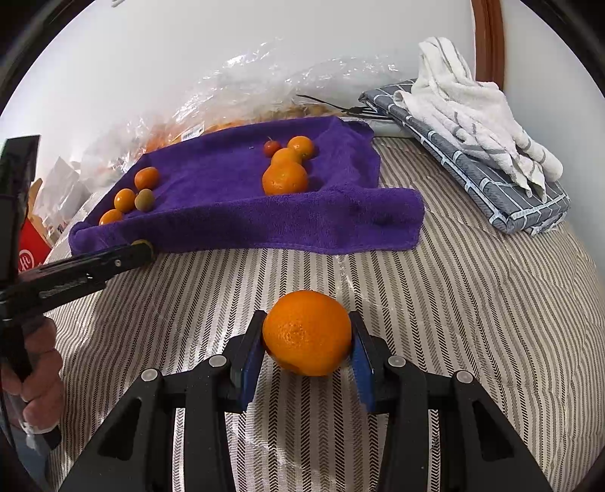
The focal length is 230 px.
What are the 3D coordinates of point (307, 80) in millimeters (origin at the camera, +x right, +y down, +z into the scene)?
(2, -274, 287)

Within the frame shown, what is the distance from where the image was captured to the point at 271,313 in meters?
0.097

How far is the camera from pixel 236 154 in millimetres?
303

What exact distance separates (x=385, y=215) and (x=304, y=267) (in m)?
0.066

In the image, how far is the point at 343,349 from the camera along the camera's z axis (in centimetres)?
9.1

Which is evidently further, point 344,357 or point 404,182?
point 404,182

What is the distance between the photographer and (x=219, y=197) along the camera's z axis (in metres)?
0.226

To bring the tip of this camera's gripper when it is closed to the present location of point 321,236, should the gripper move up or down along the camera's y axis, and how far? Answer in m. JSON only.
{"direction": "up", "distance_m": 0.050}

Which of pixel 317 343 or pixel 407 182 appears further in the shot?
pixel 407 182

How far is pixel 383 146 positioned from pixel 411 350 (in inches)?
10.77

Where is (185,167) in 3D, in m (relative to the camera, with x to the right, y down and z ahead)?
(-0.187, -0.137, 0.304)

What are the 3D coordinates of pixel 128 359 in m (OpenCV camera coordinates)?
(-0.129, 0.075, 0.120)

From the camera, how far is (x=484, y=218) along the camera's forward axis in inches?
6.79

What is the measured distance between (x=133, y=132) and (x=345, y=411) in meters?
0.576

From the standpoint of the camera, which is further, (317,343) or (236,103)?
(236,103)

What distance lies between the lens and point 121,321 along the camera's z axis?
0.142 metres

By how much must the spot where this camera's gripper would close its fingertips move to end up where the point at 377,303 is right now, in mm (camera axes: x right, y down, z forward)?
(42, -8, 6)

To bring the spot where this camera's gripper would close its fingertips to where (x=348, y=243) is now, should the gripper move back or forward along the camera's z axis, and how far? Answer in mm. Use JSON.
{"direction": "forward", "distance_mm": 31}

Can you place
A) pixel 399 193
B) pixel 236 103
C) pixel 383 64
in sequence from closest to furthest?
pixel 399 193 → pixel 383 64 → pixel 236 103

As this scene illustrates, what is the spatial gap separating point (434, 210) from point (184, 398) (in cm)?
22.1

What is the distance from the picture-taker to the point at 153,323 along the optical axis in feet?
0.458

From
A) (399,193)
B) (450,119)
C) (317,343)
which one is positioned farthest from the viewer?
(450,119)

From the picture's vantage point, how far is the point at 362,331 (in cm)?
9.3

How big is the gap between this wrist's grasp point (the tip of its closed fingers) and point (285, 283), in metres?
0.034

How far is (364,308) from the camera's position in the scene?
13.5cm

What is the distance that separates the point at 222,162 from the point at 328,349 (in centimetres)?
29.2

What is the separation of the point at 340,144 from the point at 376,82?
211mm
